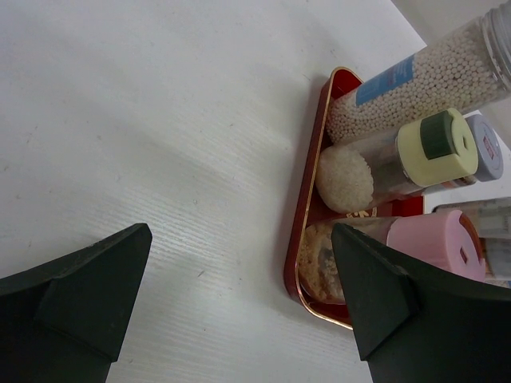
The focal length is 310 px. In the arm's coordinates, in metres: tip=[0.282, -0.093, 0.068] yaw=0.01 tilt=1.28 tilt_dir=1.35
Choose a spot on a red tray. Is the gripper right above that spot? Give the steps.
Red tray: at (316, 207)
Where the gripper would land: (187, 246)
Error right in the image ≈ 0.112 m
Error up in the image ≈ 0.042 m
Image right, in the arm's axes = (cos(yaw), sin(yaw)) = (cos(0.01), sin(0.01)) = (1.000, 0.010)
Image up, in the arm's axes = (-sin(yaw), cos(yaw)) = (-0.010, 1.000)
Move = error right · image right + error up · image up = 0.112 · (1.000, 0.010) + 0.042 · (-0.010, 1.000) = (0.112, 0.043) m
New position = tip + move = (0.282, -0.093) + (0.112, 0.043) = (0.394, -0.050) m
Length of the move = √(0.112² + 0.043²) = 0.120 m
Lined up (within 0.02 m)? 0.120 ≥ 0.02, so no
